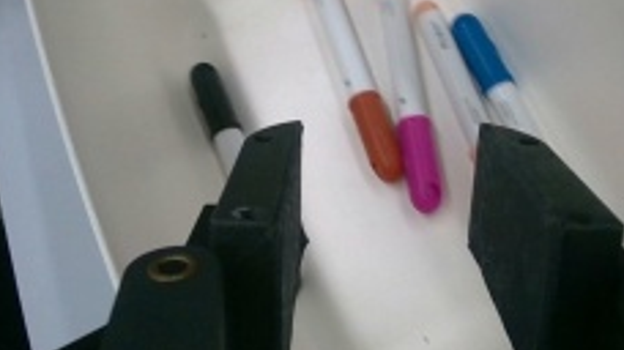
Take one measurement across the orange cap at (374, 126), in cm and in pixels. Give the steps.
Physical size ≈ 4.5 cm
Edges: (363, 95), (394, 179)
Apparent size = √((394 − 363)² + (179 − 95)²) = 90 px
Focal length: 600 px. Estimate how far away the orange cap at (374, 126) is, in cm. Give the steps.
Distance = focal length × physical size ÷ apparent size = 600 × 4.5 ÷ 90 = 30.0 cm
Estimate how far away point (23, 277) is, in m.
0.31
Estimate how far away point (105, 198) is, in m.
0.17
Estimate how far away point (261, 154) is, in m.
0.09
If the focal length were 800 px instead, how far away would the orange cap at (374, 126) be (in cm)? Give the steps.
Distance = focal length × physical size ÷ apparent size = 800 × 4.5 ÷ 90 = 40.0 cm
